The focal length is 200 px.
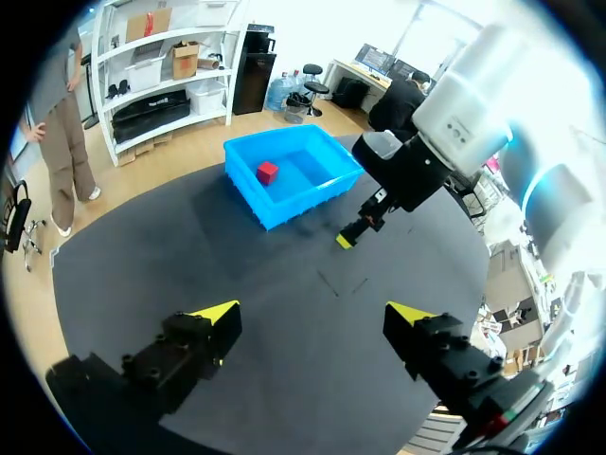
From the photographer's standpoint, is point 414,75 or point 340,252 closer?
point 340,252

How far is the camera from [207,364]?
61 millimetres

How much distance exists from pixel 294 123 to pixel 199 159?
1.067m

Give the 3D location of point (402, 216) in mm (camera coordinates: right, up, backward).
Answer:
(225, 38, -458)

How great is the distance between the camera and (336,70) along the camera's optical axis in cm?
202.2

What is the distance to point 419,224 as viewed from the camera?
1.540ft

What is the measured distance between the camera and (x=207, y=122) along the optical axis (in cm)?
145.9

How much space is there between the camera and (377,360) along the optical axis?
10.20 inches

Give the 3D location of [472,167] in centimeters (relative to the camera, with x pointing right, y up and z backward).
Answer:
(15.5, 6.2, -13.8)

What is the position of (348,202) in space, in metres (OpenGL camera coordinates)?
(0.078, 0.063, -0.416)

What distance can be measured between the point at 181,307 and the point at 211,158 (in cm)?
135.1

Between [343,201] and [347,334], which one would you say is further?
[343,201]

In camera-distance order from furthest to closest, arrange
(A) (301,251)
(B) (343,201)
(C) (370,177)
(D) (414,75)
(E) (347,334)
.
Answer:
1. (D) (414,75)
2. (C) (370,177)
3. (B) (343,201)
4. (A) (301,251)
5. (E) (347,334)

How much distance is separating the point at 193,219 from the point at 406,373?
1.479 feet

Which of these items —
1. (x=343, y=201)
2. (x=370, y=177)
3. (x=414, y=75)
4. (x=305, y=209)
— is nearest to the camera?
(x=305, y=209)

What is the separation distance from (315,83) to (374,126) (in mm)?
880

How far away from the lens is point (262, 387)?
19.6cm

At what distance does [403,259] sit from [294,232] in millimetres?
236

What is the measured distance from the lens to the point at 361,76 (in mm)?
1825

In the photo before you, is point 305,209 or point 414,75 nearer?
point 305,209

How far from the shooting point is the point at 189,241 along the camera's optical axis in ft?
0.875

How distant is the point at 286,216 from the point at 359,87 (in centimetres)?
285.4

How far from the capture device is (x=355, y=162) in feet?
1.245
